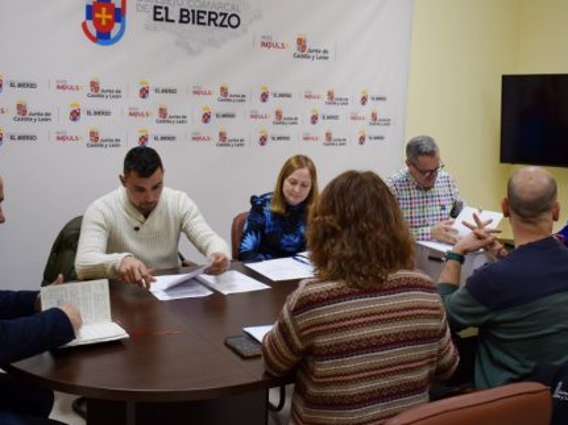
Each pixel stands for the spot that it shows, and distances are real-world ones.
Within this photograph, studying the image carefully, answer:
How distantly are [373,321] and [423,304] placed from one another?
0.17m

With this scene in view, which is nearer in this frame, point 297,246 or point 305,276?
point 305,276

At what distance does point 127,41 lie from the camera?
404 cm

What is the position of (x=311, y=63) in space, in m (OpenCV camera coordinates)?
(0.20, -1.07, 4.75)

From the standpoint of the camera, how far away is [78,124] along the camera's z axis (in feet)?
13.0

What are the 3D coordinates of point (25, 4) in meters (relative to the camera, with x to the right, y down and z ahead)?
(-1.45, -1.17, 3.72)

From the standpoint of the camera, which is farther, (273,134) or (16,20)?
(273,134)

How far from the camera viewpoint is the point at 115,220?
3053 millimetres

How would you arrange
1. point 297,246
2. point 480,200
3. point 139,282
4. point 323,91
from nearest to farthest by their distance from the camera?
point 139,282
point 297,246
point 323,91
point 480,200

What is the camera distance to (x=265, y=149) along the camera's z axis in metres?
4.65

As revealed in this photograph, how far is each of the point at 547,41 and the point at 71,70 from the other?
387 cm

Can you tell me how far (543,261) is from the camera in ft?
6.56

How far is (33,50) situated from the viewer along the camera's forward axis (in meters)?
3.78

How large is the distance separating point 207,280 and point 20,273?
1708 mm

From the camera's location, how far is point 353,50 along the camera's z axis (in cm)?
492

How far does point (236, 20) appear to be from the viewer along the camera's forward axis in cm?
437

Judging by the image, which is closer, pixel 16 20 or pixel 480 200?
pixel 16 20

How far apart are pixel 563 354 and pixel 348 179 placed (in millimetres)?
865

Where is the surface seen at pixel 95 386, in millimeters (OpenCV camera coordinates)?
(-486, 449, 1707)

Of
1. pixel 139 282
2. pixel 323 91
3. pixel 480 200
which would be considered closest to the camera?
pixel 139 282

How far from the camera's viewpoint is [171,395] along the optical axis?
1.69 metres

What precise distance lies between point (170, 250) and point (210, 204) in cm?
127

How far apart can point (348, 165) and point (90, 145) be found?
1973 millimetres
